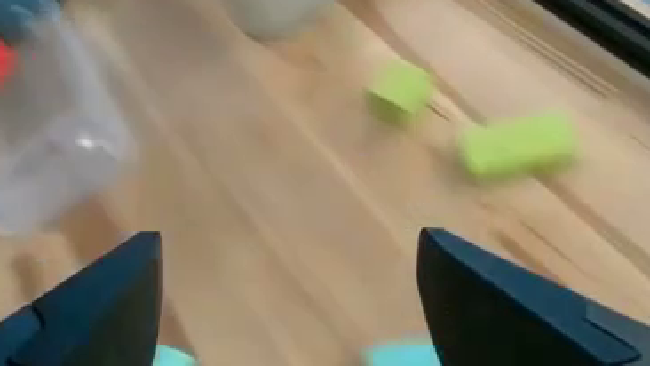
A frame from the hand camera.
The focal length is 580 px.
> How wide is the yellow-green block at pixel (528, 144) where the fingers would close on it in centimeters? Just the number.
3.2
> How long does the yellow-green block at pixel (528, 144) measure from end to end in centimeters? Just the number.
6.4
